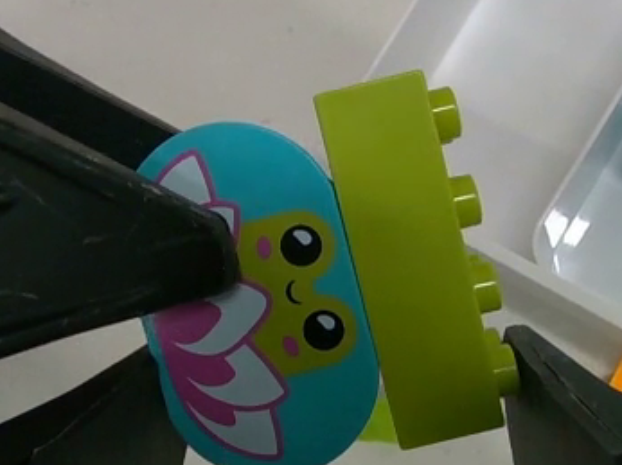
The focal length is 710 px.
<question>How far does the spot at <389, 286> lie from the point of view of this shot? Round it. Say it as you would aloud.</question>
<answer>Twelve centimetres.</answer>
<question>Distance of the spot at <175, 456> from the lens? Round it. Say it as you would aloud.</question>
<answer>Thirteen centimetres.</answer>
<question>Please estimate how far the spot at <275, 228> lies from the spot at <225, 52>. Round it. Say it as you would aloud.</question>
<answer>Twenty-four centimetres.</answer>
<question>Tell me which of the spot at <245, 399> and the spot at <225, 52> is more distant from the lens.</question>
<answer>The spot at <225, 52>.</answer>
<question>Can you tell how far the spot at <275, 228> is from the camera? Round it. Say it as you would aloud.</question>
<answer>Twelve centimetres.</answer>
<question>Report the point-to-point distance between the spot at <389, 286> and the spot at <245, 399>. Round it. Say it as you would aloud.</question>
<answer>Three centimetres.</answer>
